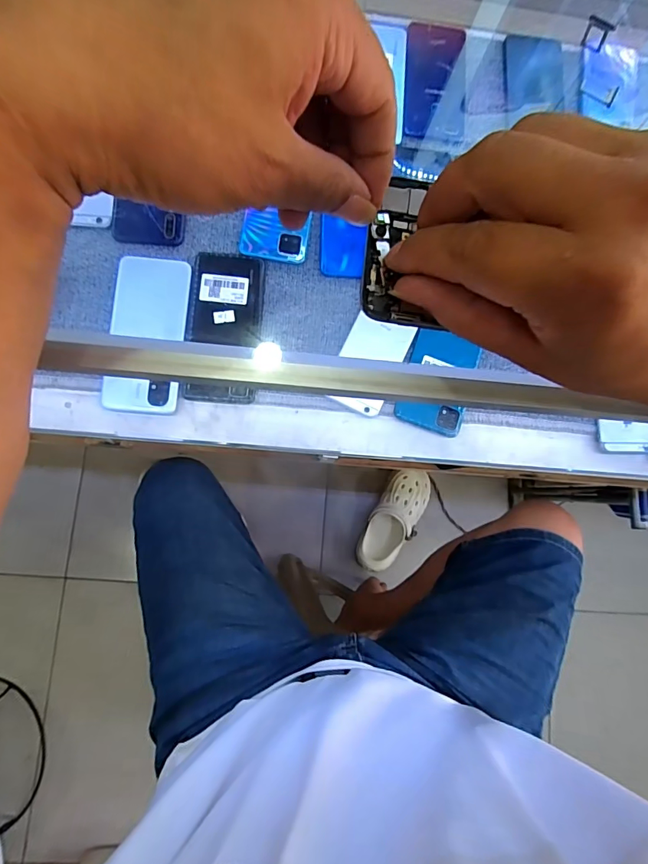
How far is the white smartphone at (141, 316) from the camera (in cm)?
46.7
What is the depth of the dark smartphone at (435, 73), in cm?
54.7
